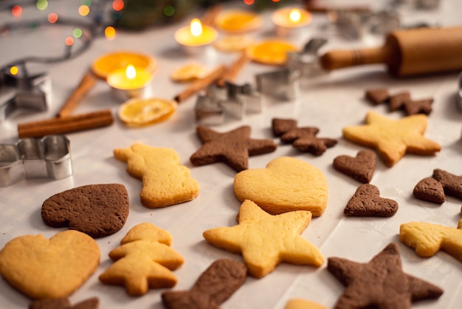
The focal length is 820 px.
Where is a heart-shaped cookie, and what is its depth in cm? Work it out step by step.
Location: (283, 186)
Opposite edges: (234, 182), (327, 190)
Apparent span = sqrt((327 - 234)**2 + (190 - 182)**2) = 93 px
Actual span ~ 5.6 cm
Depth = focal length * actual span / apparent span = 820 * 5.6 / 93 = 49.4 cm
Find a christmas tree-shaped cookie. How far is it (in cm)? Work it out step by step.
Location: (143, 261)
Opposite edges: (106, 283), (172, 239)
Apparent span = sqrt((172 - 106)**2 + (283 - 239)**2) = 79 px
Actual span ~ 4.3 cm
Depth = focal length * actual span / apparent span = 820 * 4.3 / 79 = 44.6 cm
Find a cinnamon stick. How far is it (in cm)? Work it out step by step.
Location: (66, 124)
Opposite edges: (18, 131), (113, 117)
Apparent span = sqrt((113 - 18)**2 + (131 - 117)**2) = 96 px
Actual span ~ 6.6 cm
Depth = focal length * actual span / apparent span = 820 * 6.6 / 96 = 56.4 cm
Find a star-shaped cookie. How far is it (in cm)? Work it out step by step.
Location: (266, 239)
Opposite edges: (204, 232), (316, 248)
Apparent span = sqrt((316 - 204)**2 + (248 - 232)**2) = 113 px
Actual span ~ 6.3 cm
Depth = focal length * actual span / apparent span = 820 * 6.3 / 113 = 45.7 cm
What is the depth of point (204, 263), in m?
0.45
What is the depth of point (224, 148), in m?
0.53
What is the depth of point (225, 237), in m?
0.46
